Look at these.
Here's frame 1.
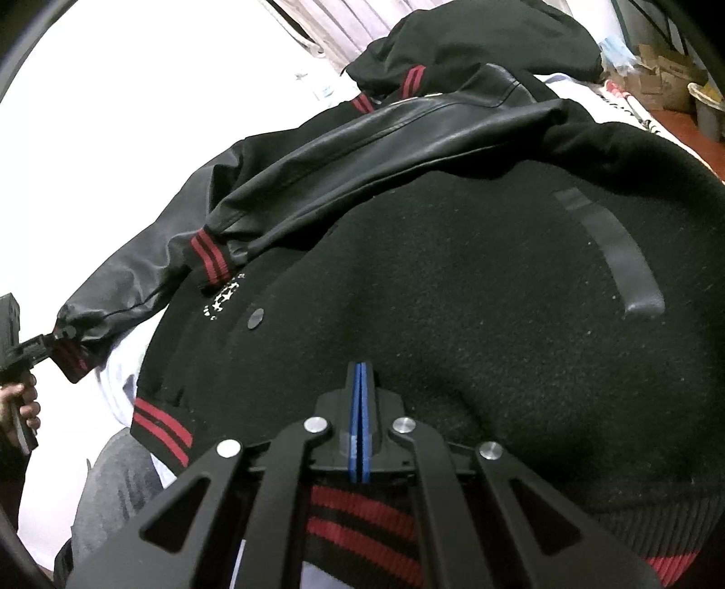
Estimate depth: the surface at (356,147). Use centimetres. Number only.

28.7

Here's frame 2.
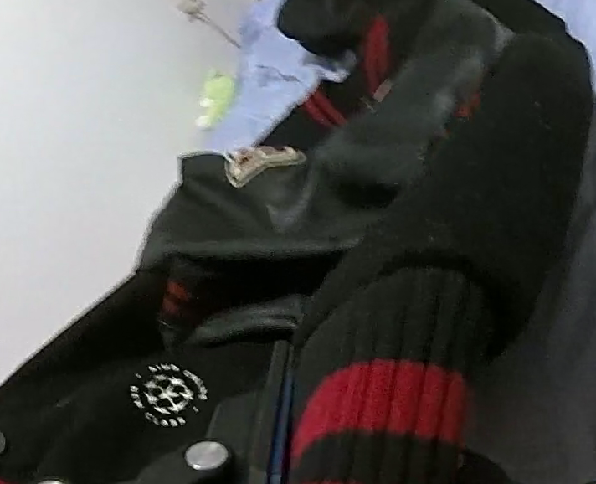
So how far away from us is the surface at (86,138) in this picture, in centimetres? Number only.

117.2

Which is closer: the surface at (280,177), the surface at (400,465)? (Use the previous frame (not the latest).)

surface at (400,465)

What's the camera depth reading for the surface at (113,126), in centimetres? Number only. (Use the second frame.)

124.4

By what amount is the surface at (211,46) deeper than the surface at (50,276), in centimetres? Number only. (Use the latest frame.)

68.2

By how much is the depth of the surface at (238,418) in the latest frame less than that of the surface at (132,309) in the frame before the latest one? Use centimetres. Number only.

22.7

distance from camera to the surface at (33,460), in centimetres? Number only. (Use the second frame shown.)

31.9

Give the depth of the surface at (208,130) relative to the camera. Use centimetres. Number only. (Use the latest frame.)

147.5

